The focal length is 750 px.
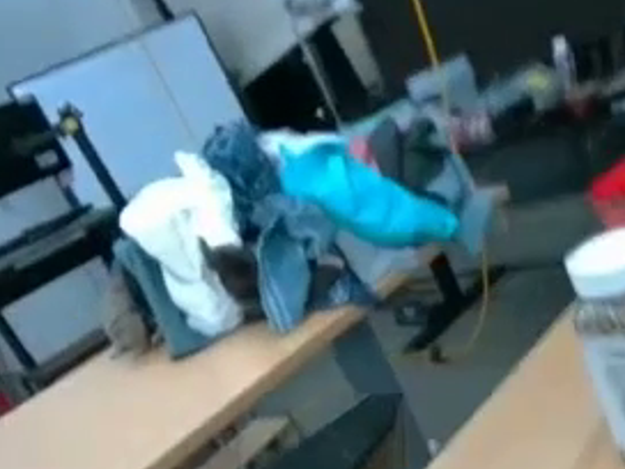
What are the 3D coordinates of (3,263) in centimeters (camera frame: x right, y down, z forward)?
(-107.2, 11.4, 292.3)

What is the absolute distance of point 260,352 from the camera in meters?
1.304

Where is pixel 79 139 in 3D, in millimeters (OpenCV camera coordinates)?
(-886, -363, 3210)

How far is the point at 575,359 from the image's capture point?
44.6 centimetres

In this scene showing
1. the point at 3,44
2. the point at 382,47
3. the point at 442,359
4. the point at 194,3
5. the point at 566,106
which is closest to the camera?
the point at 566,106

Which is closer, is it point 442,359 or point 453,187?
point 453,187

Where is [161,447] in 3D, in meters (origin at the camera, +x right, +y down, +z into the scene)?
(-0.210, 0.307, 1.107)

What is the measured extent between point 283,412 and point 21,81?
2247 millimetres

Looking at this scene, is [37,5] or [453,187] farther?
[37,5]

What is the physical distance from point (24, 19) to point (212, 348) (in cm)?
327.6

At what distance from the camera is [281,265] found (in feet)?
4.392

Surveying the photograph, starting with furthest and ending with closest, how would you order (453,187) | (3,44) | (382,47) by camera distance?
1. (3,44)
2. (382,47)
3. (453,187)

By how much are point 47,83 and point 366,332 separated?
9.435 ft

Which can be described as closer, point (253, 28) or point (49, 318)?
point (49, 318)

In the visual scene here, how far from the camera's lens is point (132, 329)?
5.264 ft

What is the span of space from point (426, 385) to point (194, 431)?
70.25 inches

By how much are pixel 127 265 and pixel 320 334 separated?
1.540 feet

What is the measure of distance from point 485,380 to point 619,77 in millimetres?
1152

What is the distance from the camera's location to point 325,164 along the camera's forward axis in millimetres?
1423

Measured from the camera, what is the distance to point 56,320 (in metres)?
3.445

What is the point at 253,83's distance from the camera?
470.8 centimetres

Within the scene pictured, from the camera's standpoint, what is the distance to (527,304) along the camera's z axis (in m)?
3.043

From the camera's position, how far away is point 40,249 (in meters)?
2.963
